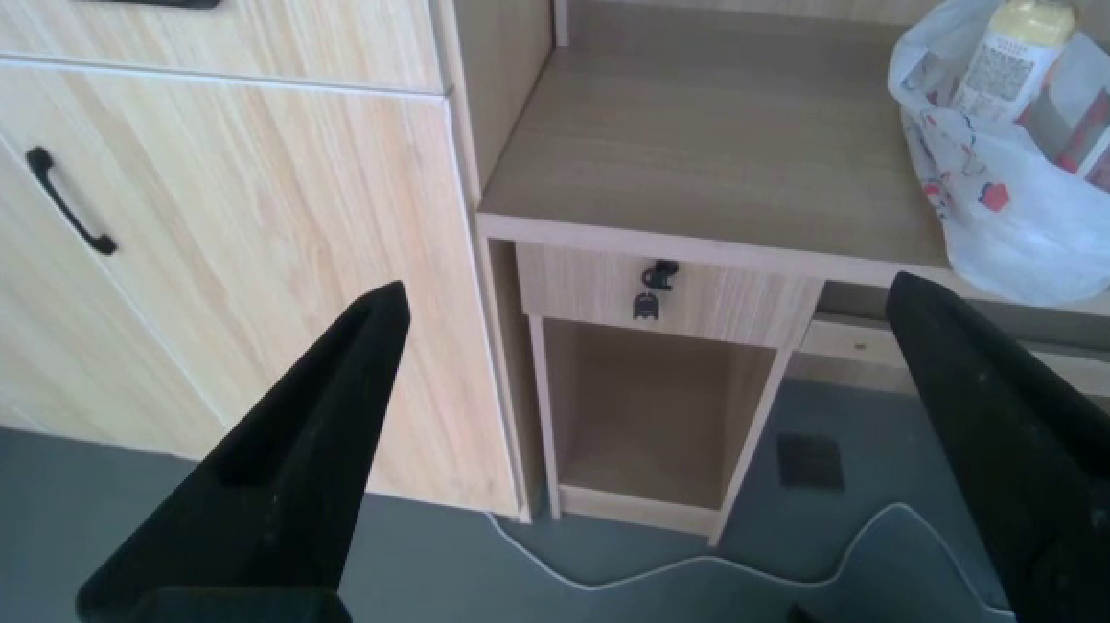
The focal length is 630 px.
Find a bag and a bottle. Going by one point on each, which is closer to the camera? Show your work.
Bag: at (1043, 236), depth ≈ 41.4 cm
Bottle: at (1032, 25), depth ≈ 47.8 cm
Comparison: 41.4 < 47.8
Closer to the camera: bag
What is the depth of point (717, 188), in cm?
53.4
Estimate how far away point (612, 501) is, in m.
0.917
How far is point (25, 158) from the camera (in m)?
0.535
